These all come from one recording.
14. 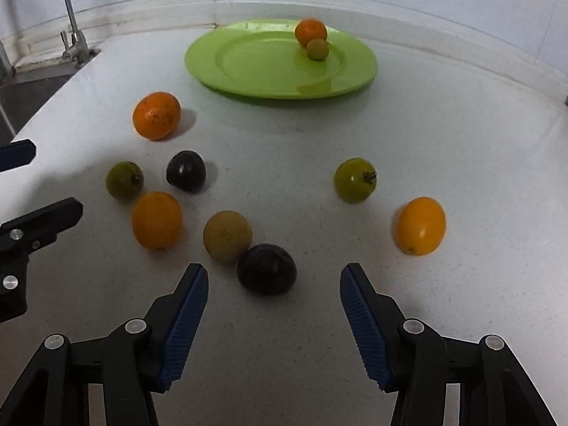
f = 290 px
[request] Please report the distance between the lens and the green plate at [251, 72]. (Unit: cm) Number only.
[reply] 29.3
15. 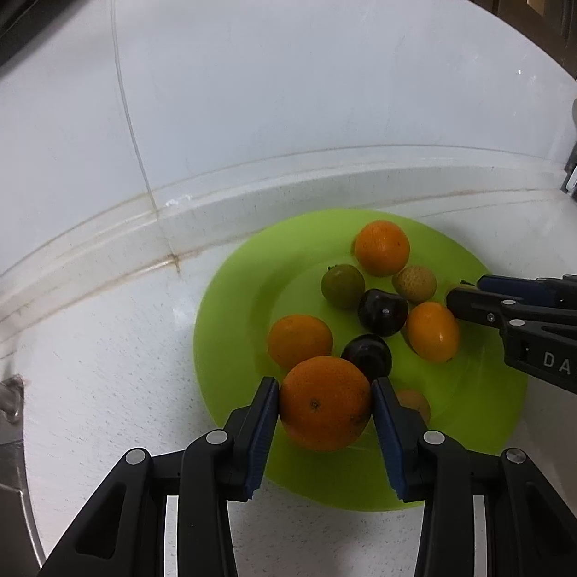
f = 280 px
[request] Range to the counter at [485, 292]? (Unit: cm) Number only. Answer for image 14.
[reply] 14.6
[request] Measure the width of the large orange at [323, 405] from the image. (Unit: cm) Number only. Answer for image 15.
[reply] 3.6
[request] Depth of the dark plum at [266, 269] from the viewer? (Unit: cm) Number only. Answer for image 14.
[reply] 13.8
